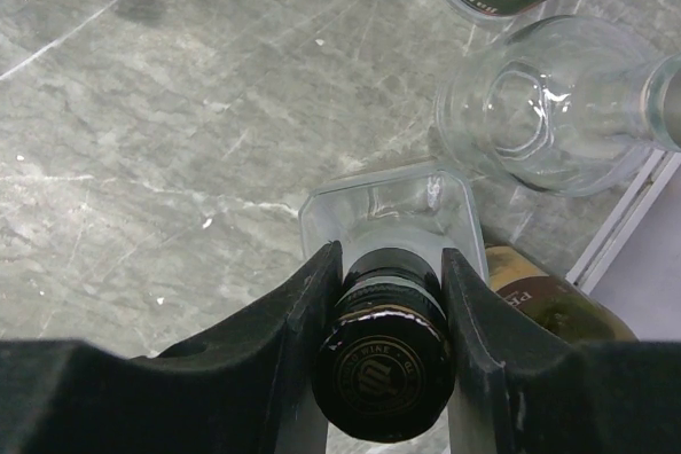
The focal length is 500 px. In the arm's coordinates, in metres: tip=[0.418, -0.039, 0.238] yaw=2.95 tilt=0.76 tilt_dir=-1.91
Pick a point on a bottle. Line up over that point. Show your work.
Bottle: pixel (565, 100)
Spot straight below the gripper: (360, 181)
Error right in the image ≈ 0.088 m
Error up in the image ≈ 0.051 m
Image right, in the arm's axes = (cos(yaw), sin(yaw)) = (cos(2.95), sin(2.95)) = (-0.982, 0.190)
Image up, in the arm's axes = (-sin(yaw), cos(yaw)) = (-0.190, -0.982)
Move = error right * image right + error up * image up = 0.088 * (-0.982, 0.190) + 0.051 * (-0.190, -0.982) = (-0.096, -0.033) m
Target = tip + move = (0.418, -0.039) + (-0.096, -0.033) = (0.322, -0.072) m
Length of the move = sqrt((-0.096)^2 + (-0.033)^2) = 0.102 m
Lined up already (within 0.02 m)? 0.102 >= 0.02, so no
